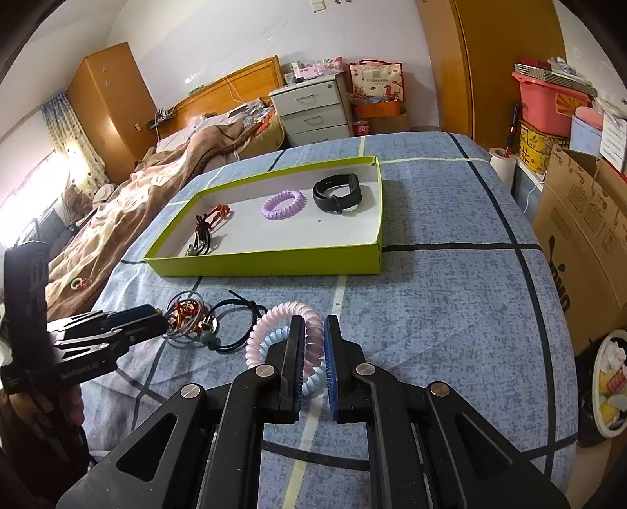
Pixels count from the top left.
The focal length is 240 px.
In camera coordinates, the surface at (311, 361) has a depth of 121 mm.
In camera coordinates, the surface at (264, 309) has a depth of 189 mm.
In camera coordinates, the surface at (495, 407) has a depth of 89 mm.
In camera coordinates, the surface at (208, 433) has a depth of 56 mm.
